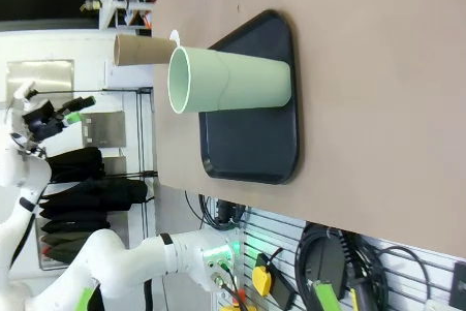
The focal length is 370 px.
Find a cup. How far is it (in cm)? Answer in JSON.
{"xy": [208, 80], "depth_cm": 44.0}
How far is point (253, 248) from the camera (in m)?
0.939
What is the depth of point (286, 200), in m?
0.541
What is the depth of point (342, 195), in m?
0.428
